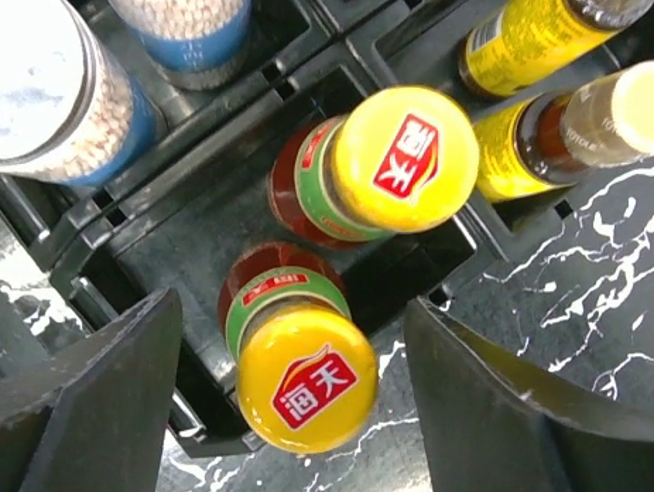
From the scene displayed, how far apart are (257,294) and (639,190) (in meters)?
0.275

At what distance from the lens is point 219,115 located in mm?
230

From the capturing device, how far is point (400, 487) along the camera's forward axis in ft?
1.082

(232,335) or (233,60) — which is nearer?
(232,335)

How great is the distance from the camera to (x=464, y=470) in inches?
3.93

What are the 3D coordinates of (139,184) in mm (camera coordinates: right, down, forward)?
(-79, -26, 227)

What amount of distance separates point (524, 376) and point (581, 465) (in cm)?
3.2

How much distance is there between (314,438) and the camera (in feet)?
0.403

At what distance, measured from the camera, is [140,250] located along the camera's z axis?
0.993 ft

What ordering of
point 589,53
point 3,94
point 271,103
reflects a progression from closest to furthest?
point 3,94 < point 271,103 < point 589,53

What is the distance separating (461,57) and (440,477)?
250 millimetres

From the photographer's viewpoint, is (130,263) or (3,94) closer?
(3,94)

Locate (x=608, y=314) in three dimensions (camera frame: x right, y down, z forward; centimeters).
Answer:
(16.8, 4.1, 34.0)

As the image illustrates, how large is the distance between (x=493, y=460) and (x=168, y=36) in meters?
0.187

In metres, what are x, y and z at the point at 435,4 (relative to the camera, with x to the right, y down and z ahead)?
(0.050, -0.111, 0.256)

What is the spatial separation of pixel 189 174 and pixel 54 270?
8.6 centimetres

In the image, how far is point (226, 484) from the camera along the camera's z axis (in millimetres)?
317

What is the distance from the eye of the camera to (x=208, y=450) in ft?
0.868

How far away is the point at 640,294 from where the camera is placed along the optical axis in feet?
1.123

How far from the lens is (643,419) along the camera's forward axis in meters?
0.073

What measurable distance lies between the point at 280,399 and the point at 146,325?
0.033 m

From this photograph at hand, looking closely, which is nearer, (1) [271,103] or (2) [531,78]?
(1) [271,103]

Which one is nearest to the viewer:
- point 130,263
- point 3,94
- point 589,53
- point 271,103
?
point 3,94
